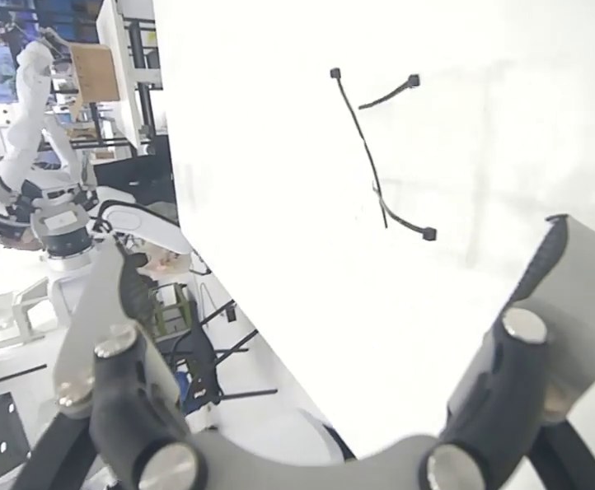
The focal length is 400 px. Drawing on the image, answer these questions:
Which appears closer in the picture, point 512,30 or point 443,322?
point 512,30

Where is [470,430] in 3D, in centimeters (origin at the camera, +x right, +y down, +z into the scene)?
(3.1, 3.2, 6.5)

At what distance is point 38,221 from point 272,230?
432 mm

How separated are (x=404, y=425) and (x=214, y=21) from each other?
1.443ft

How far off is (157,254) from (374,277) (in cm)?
295.5

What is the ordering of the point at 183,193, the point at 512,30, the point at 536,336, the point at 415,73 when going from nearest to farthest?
1. the point at 536,336
2. the point at 512,30
3. the point at 415,73
4. the point at 183,193

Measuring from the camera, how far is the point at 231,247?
0.53 meters

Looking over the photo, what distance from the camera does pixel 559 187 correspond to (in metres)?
0.13

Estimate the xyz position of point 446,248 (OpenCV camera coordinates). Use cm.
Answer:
(7.8, 0.1, 18.6)

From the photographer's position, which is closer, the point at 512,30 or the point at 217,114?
the point at 512,30

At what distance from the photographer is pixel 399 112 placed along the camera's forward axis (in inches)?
7.75

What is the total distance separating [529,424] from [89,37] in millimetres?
5424

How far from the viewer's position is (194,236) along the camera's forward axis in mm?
735

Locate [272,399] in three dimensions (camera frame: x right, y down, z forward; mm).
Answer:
(-158, 1168, 2935)

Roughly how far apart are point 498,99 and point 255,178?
11.46 inches

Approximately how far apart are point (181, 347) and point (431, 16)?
2759mm

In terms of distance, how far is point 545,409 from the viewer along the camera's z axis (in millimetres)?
67

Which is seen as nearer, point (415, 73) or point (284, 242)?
point (415, 73)

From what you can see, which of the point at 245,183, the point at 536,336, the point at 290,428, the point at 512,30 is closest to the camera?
the point at 536,336

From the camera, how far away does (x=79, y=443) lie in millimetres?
79

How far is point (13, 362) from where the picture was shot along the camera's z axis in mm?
5058

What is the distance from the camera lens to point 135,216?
77.50 inches

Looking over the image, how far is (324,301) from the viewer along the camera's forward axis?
1.050 ft
